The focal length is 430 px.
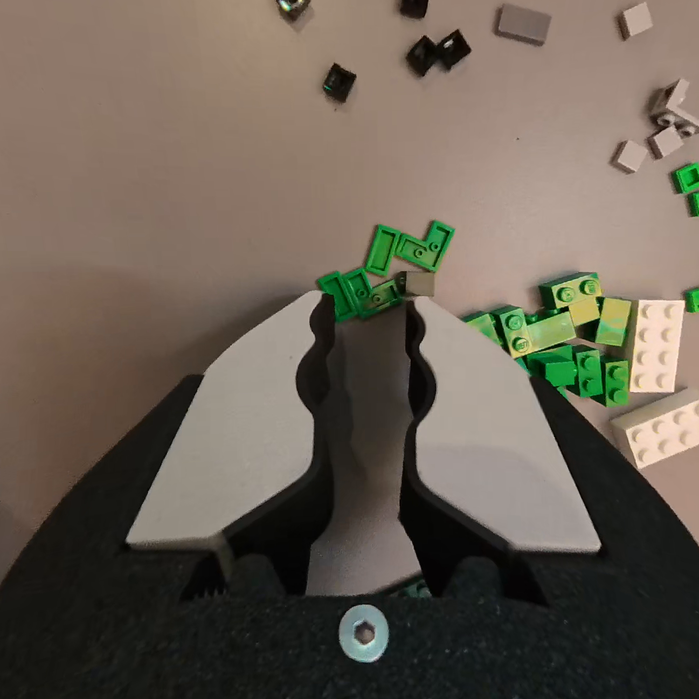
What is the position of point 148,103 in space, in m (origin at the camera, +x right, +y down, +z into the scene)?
(-0.063, -0.078, 0.136)

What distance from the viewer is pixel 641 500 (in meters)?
0.068

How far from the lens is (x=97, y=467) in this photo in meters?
0.076

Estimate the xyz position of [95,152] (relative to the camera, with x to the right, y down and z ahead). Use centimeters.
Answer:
(-8.0, -6.3, 13.9)

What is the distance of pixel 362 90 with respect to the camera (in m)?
0.136

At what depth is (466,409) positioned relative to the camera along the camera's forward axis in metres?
0.085

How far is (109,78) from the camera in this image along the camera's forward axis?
0.135 m

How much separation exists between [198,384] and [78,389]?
8.7cm

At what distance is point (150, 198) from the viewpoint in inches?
5.60

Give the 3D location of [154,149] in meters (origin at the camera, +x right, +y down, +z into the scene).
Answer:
(-0.062, -0.064, 0.139)

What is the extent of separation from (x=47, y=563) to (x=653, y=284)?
0.181 meters

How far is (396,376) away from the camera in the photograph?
155 mm

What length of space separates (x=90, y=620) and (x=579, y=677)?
5.7cm

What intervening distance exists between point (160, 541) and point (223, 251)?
0.102 meters

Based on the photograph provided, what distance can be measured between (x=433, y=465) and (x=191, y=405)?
0.158ft

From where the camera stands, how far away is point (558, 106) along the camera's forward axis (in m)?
0.138

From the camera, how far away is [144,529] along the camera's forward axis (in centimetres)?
6.6
